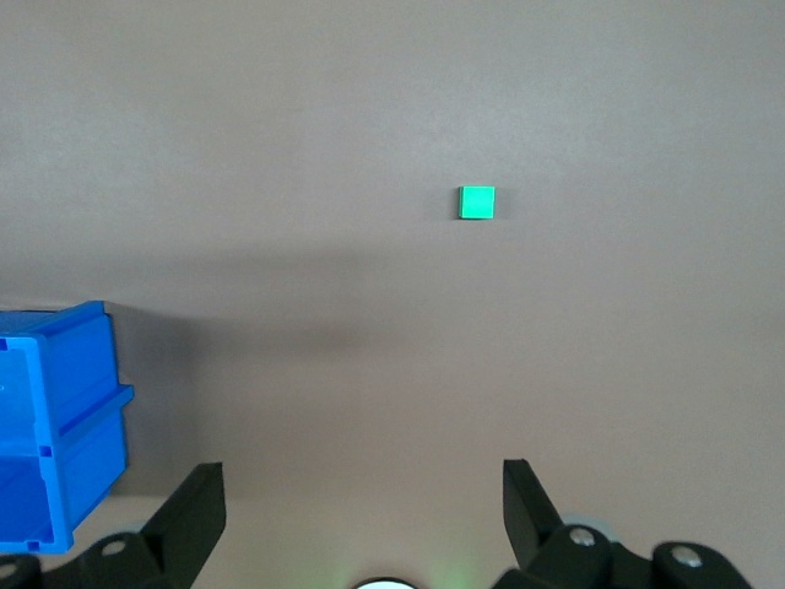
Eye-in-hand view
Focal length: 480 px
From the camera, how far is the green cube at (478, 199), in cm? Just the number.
54.5
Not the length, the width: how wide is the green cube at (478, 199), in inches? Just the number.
1.5
